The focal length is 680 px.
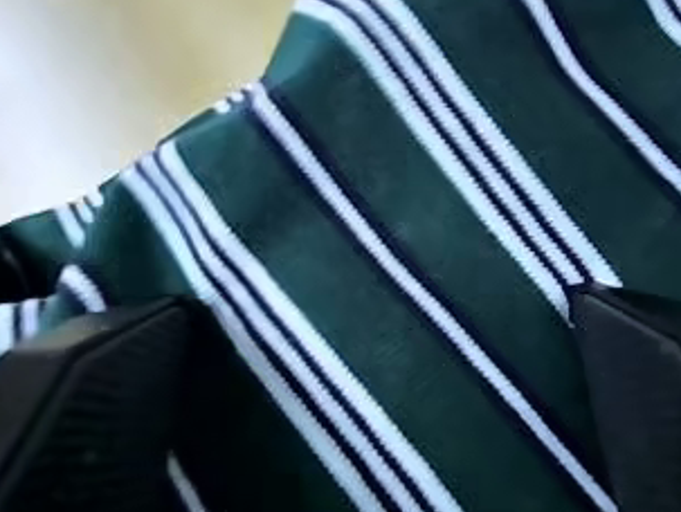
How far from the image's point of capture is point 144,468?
88 mm

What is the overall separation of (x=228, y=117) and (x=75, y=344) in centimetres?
5.0

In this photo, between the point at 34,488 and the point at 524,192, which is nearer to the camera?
the point at 34,488

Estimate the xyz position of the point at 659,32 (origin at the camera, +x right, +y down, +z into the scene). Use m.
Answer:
(0.053, -0.037, 0.107)

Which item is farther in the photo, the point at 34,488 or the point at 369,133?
the point at 369,133

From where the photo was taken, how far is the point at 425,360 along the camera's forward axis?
98mm

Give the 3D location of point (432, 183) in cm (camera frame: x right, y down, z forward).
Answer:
(1.5, -1.2, 10.6)

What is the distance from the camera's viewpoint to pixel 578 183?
102 mm

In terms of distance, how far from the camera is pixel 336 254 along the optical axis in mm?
106

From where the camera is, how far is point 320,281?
0.345ft

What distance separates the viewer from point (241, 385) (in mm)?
102

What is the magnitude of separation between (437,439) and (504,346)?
0.63 inches

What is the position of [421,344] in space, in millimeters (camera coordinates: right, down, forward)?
(12, 13, 99)

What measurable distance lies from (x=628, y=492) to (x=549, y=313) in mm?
27

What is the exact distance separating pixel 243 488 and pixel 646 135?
8.0cm

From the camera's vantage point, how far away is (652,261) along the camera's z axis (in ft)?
0.315

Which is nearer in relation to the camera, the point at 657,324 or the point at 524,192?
the point at 657,324

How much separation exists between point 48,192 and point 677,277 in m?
0.123

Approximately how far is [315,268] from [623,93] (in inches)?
2.23

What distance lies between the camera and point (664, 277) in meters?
0.095

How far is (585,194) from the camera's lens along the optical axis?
0.333 ft
